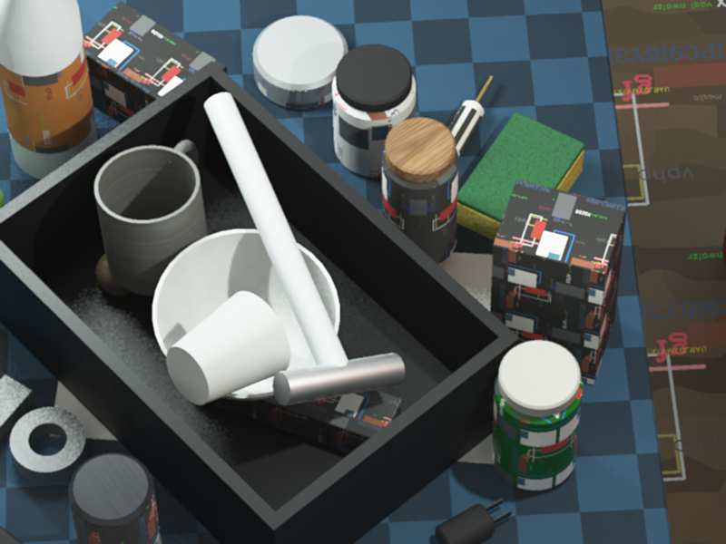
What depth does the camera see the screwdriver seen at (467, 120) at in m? 2.61 m.
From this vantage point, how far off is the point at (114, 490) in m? Its depth is about 2.29 m.
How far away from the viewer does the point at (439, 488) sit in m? Roughly 2.43 m from the viewpoint.
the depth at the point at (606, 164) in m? 2.61 m from the camera.
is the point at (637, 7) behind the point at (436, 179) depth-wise Yes
